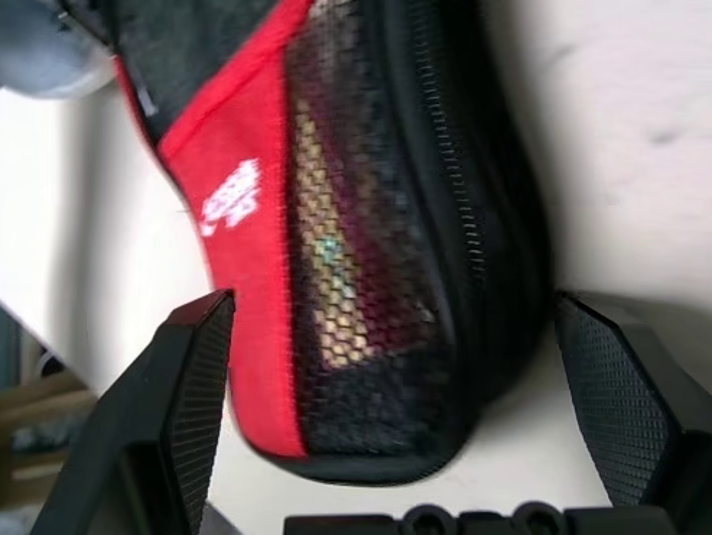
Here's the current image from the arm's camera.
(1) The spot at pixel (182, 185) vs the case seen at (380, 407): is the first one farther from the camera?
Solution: Yes.
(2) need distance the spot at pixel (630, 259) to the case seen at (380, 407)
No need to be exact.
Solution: About 7 cm.
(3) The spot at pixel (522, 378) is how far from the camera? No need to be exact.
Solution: About 15 cm.
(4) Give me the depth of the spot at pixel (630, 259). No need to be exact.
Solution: About 12 cm.
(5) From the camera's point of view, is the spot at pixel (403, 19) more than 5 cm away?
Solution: Yes.
